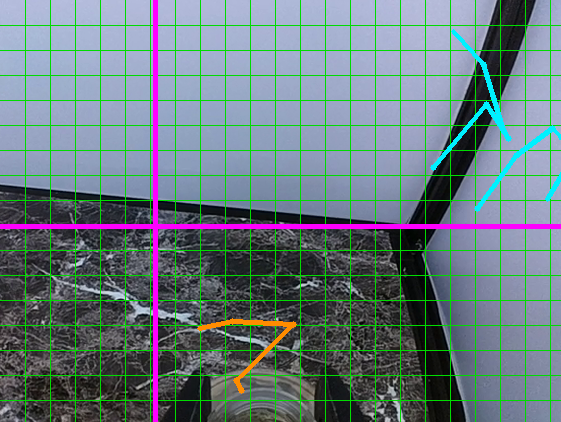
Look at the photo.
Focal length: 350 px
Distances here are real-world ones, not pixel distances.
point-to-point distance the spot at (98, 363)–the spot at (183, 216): 20.5 centimetres
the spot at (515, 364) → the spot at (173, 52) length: 46.1 centimetres
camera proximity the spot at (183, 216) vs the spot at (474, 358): the spot at (474, 358)
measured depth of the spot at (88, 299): 30.3 centimetres
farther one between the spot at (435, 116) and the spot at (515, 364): the spot at (435, 116)
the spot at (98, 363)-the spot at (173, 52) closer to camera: the spot at (98, 363)
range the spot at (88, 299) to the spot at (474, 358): 41.3 centimetres
